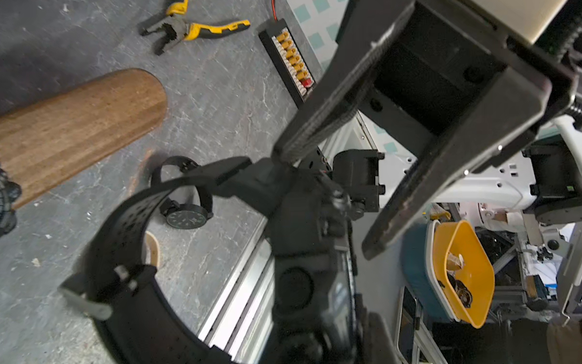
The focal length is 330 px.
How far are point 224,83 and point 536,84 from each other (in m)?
0.40

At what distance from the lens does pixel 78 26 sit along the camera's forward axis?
0.32 meters

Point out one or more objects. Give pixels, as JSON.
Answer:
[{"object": "black watch", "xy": [312, 273]}]

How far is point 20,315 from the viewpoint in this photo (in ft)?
0.89

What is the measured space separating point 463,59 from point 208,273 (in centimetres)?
34.5

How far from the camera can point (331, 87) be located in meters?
0.12

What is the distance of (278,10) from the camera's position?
573mm

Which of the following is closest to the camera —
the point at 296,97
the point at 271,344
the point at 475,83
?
the point at 271,344

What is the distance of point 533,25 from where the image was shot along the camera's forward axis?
11.4 cm

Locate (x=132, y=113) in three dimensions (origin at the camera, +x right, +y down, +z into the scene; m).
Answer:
(-0.122, -0.052, 0.266)

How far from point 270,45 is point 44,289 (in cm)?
40.7

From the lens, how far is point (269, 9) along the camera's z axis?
1.821 feet

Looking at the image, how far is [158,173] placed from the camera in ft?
1.16

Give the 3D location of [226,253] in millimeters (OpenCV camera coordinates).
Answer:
(-75, 79, 415)

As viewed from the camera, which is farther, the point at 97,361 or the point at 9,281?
the point at 97,361

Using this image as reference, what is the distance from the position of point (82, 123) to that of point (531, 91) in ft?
0.86

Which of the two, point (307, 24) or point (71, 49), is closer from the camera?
point (71, 49)

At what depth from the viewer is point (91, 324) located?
0.30 meters
